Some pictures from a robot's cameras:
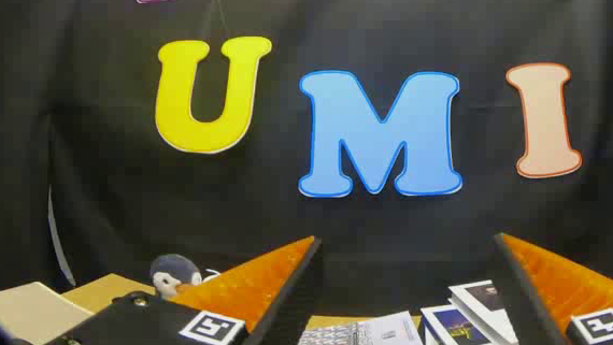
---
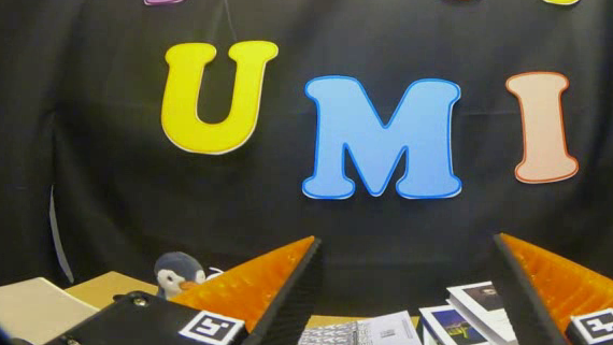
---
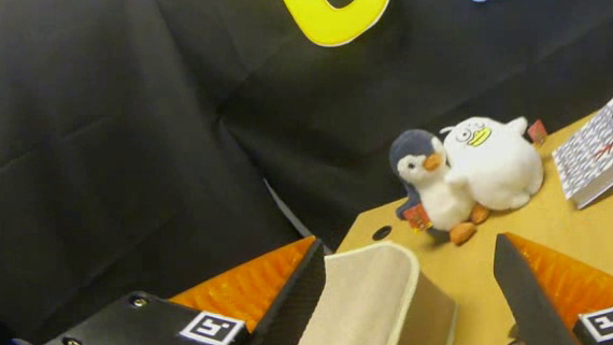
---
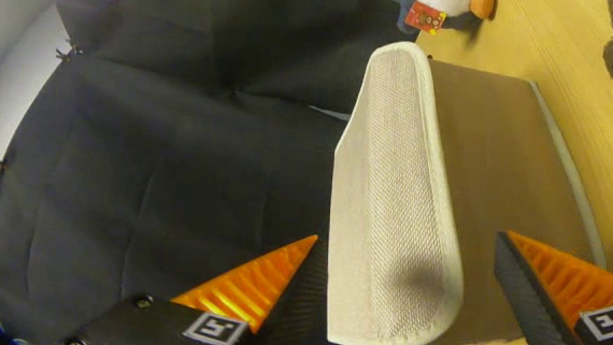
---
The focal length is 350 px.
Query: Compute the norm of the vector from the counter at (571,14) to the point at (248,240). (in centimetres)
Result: 87.3 centimeters.
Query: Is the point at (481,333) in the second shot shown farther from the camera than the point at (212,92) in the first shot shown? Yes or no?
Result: No.
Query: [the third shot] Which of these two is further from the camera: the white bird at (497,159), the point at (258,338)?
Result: The white bird at (497,159).
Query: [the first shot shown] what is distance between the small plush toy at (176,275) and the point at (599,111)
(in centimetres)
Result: 97.8 centimeters.
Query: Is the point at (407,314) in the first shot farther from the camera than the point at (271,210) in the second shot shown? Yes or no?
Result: No.
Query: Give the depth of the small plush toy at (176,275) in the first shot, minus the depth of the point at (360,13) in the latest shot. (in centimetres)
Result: -13.5 centimeters.
